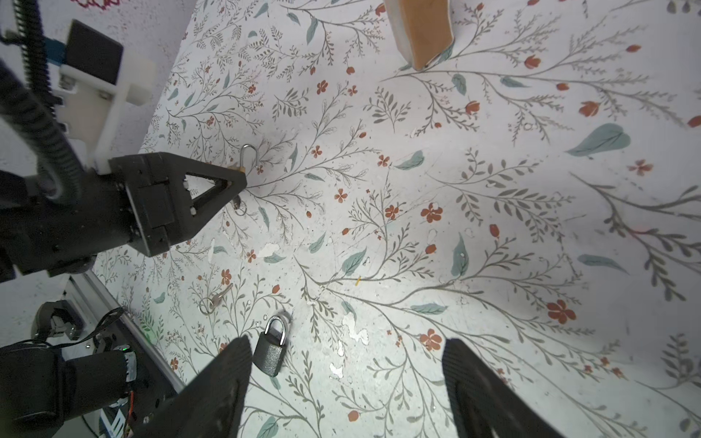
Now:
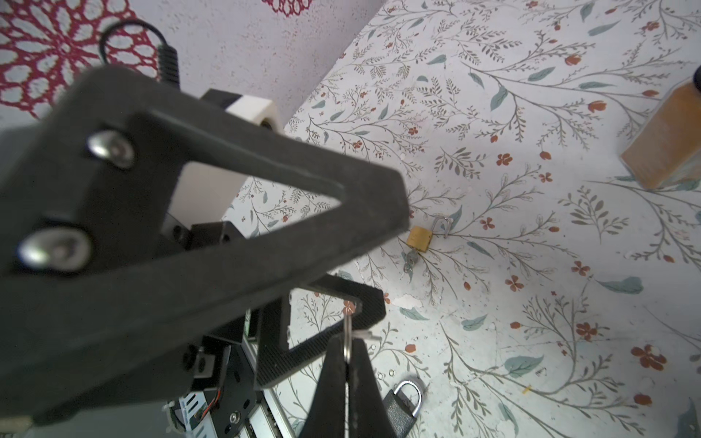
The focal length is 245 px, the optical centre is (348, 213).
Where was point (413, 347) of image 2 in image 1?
[277, 287]
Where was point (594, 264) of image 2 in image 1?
[392, 152]
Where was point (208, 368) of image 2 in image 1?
moved
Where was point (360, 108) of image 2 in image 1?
[208, 84]
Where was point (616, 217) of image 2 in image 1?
[402, 105]
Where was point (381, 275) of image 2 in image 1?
[246, 236]
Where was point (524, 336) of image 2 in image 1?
[352, 237]
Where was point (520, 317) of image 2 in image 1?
[348, 223]
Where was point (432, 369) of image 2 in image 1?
[293, 299]
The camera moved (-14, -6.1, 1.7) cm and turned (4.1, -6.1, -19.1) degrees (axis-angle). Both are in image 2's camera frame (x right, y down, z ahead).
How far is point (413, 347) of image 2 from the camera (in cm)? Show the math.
Same point in image 1: (277, 287)
Lens distortion: small, but non-square pixels can throw off triangulation
Estimated depth ≈ 25.5 cm
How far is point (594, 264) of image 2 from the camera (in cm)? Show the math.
Same point in image 1: (392, 152)
Lens distortion: small
Corrected for the turn = (392, 152) rotated by (-4.1, 6.1, 19.1) degrees = (433, 191)
Disparity in x = 433 − 594 = -161 px
Pixels from centre = 433 − 348 = 85 px
Depth = (focal length × move right − pixels from centre × move ahead) / disparity = (245 × (-14) − 85 × 1.7) / (-161) = (-3430 − 144.5) / (-161) = -3574.5 / (-161) = 22.2 cm
